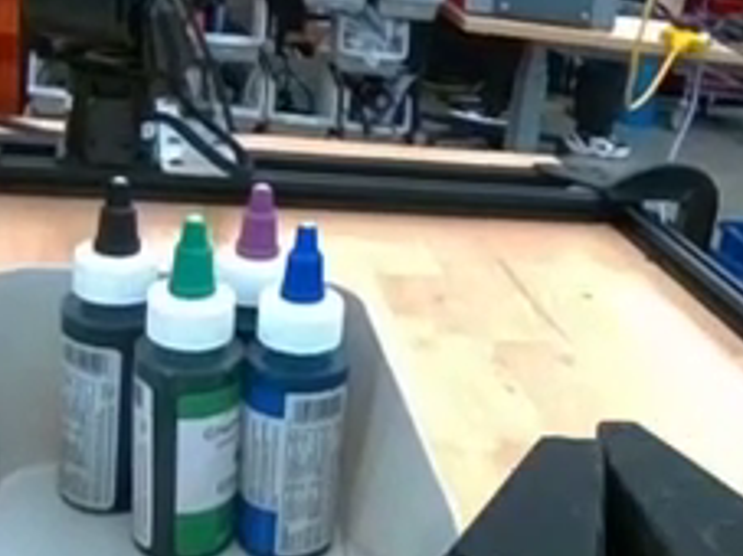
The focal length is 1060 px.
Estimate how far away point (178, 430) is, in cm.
33.6
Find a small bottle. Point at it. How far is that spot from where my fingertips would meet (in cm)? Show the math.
Where the fingertips would meet: pixel (594, 460), depth ~ 10.9 cm
Small bottle: pixel (296, 358), depth ~ 33.6 cm
Forward = object depth - fingertip depth = 33.6 - 10.9 = 22.7 cm
Right of the fingertips ~ -7.3 cm
Down from the fingertips ~ 0.6 cm
Total distance = sqrt(forward**2 + right**2 + down**2) = sqrt(22.7**2 + (-7.3)**2 + 0.6**2) = 23.9 cm
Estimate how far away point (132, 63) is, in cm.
66.7
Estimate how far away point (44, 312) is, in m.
0.373
